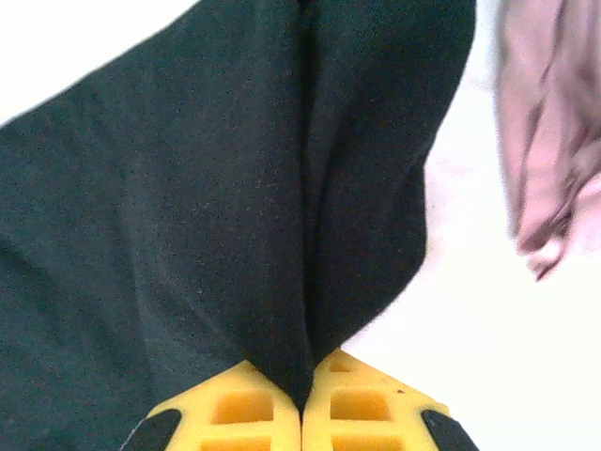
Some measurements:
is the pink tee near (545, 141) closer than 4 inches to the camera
no
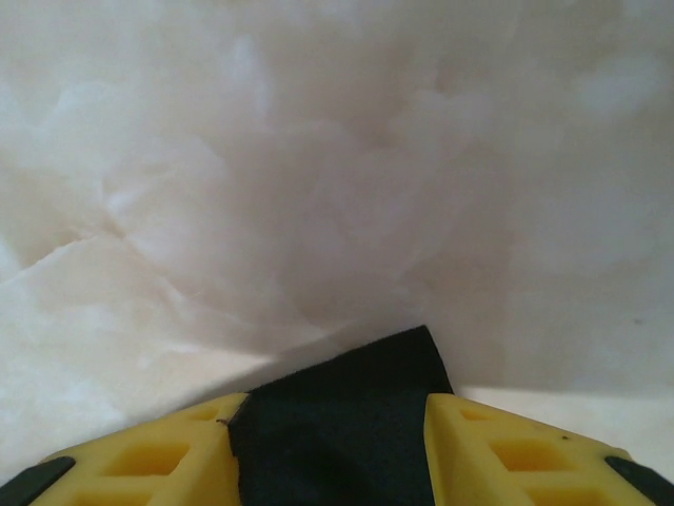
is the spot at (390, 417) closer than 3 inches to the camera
no
